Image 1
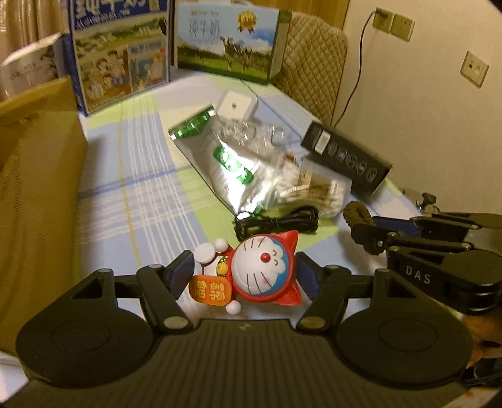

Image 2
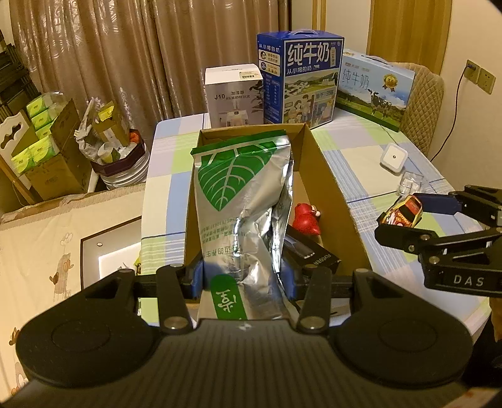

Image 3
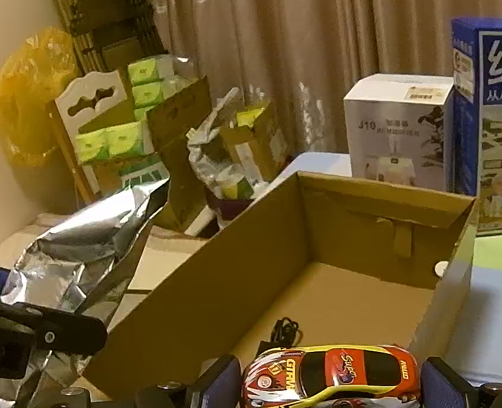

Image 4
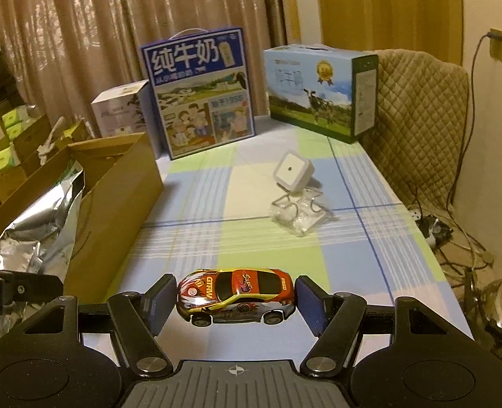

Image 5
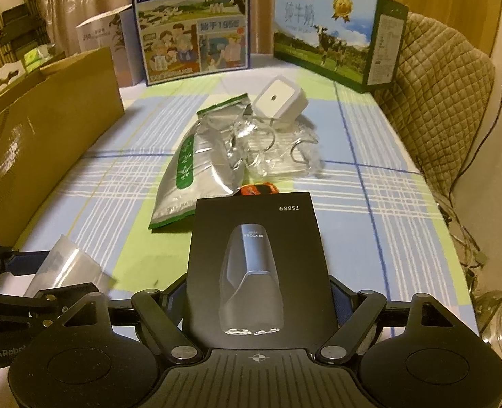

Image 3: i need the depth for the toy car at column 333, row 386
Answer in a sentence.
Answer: The camera is 11.8 centimeters from the toy car at column 333, row 386.
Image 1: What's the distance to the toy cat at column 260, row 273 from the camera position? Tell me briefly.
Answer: 12.7 centimeters or so.
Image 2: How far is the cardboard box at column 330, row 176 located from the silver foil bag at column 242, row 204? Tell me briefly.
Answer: Around 25.3 centimeters.
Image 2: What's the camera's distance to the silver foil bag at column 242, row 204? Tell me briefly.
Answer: 13.3 centimeters or so.
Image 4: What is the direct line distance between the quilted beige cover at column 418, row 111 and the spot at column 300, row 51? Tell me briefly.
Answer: Roughly 41.5 centimeters in a straight line.
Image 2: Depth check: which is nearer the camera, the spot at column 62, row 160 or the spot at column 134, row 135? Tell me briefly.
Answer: the spot at column 62, row 160
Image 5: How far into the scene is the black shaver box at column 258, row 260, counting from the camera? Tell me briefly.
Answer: Depth: 12.1 centimeters.
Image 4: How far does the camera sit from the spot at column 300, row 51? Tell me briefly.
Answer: Around 61.7 centimeters.
